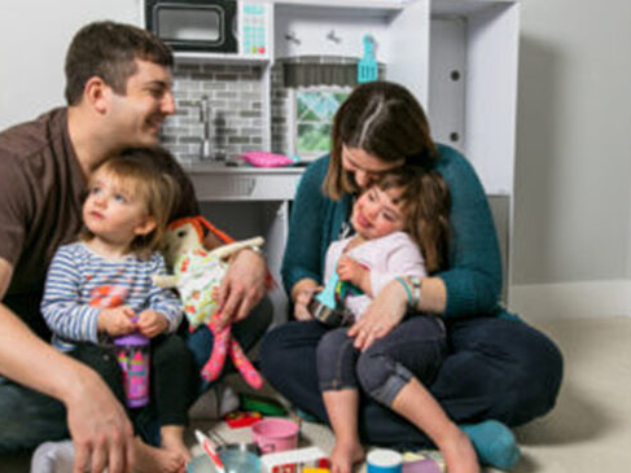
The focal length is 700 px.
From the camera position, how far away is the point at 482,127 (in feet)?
9.12

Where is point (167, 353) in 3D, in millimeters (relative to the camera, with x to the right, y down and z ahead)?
(-349, 275, 1631)

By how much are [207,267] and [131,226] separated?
22 centimetres

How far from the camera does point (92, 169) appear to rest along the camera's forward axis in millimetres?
1743

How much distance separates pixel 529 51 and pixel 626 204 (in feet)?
2.72

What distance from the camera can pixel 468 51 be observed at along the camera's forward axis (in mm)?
2874

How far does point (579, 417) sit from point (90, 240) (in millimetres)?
1414

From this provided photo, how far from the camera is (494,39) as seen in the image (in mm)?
2708

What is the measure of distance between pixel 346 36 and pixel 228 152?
0.68m

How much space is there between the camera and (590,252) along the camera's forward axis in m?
3.16

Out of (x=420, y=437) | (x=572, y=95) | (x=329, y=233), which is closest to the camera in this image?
(x=420, y=437)

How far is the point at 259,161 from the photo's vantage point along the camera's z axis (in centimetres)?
239

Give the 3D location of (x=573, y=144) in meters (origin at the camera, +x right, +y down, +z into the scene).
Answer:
(1.12, -0.40, 3.07)

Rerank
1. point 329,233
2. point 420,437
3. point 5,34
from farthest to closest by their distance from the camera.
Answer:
point 5,34, point 329,233, point 420,437

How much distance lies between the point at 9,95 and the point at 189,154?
2.27 ft

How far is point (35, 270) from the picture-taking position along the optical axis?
1.69 m

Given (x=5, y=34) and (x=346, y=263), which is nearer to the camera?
(x=346, y=263)

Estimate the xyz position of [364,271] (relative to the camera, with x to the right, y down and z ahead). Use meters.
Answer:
(0.12, 0.09, 1.73)

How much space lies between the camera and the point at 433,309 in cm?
168

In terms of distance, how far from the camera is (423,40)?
8.35ft

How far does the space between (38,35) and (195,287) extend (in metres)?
1.35

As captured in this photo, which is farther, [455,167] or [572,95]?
[572,95]
